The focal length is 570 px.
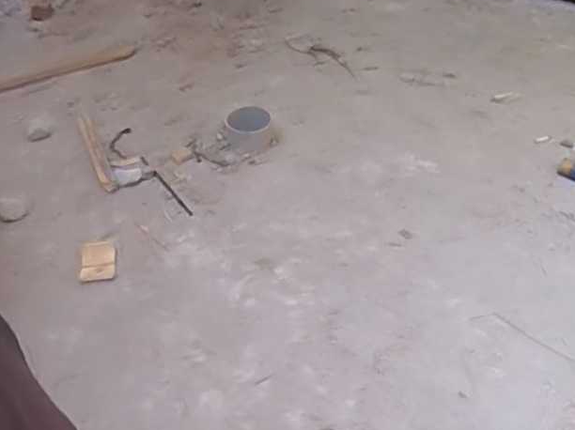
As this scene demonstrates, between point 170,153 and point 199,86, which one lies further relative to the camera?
point 199,86

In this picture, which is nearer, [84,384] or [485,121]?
[84,384]

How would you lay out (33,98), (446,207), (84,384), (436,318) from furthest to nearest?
1. (33,98)
2. (446,207)
3. (436,318)
4. (84,384)

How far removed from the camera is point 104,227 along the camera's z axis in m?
0.95

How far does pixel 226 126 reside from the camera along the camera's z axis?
1.10 m

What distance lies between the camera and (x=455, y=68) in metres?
1.38

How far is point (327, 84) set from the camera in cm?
126.9

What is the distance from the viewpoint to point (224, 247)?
929mm

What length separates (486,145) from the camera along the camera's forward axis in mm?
1160

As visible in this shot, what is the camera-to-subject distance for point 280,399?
767 mm

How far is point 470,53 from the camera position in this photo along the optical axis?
4.664 ft

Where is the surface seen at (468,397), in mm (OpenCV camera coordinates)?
(242, 244, 778)

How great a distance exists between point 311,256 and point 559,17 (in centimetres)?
112.2

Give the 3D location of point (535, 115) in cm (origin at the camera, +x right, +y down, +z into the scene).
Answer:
(52.8, -21.4, 123.5)

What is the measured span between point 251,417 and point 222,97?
27.54 inches

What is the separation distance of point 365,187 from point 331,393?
0.42m

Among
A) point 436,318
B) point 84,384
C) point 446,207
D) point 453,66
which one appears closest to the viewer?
point 84,384

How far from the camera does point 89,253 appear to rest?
0.90 metres

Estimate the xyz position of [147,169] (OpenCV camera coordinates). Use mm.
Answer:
(-257, -83, 1035)

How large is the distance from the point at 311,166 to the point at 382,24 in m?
0.61

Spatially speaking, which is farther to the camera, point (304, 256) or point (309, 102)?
point (309, 102)

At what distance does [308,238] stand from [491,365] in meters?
0.34

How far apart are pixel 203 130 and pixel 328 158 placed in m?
0.25
